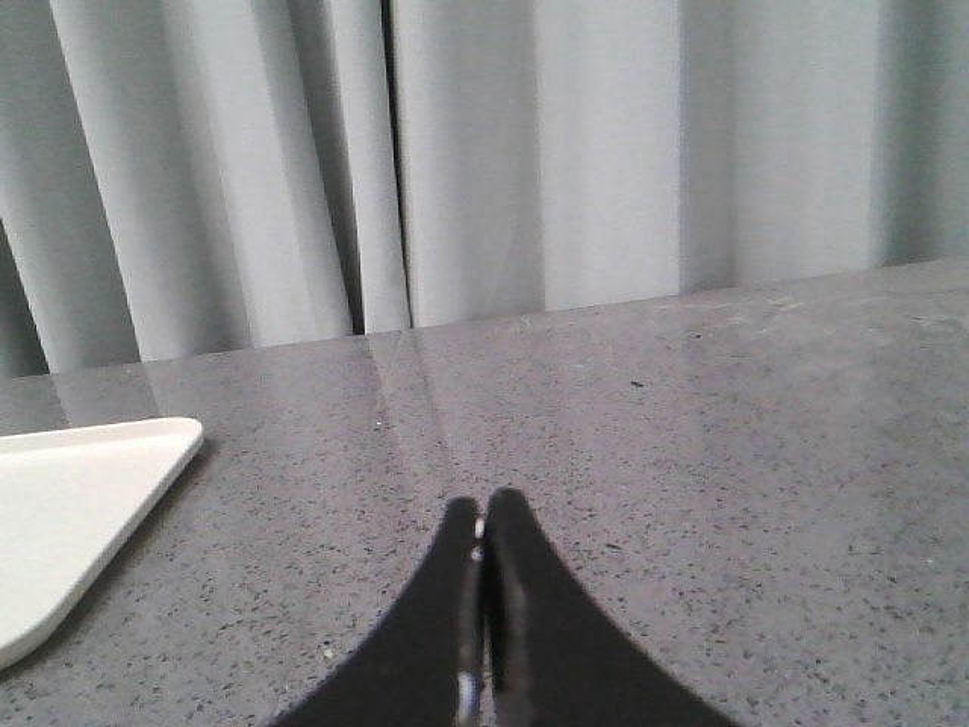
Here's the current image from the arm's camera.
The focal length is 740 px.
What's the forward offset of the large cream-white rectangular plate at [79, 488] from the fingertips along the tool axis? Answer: About 26.6 cm.
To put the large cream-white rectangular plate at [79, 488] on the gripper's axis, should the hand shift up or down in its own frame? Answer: Down.
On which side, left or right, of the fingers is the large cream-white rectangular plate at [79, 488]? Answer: Left.
